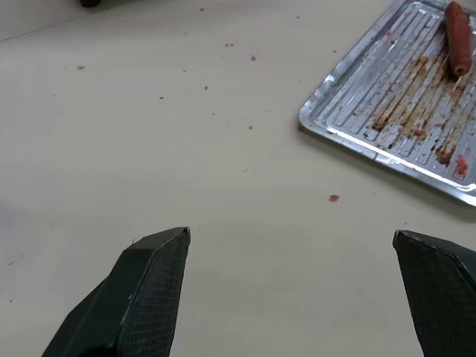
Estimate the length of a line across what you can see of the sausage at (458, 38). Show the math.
Actual span ≈ 1.9 cm
Opposite edges: (448, 39), (471, 37)
Span in the image = √((471 - 448)² + (39 - 37)²) = 23 px
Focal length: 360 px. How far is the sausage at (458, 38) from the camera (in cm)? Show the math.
Depth = focal length · actual span / span in the image = 360 · 1.9 / 23 = 29.7 cm
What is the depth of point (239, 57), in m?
0.29
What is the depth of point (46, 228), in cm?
20.0
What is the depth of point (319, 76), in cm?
28.5
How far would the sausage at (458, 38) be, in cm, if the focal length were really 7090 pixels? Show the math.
Depth = focal length · actual span / span in the image = 7090 · 1.9 / 23 = 585.7 cm
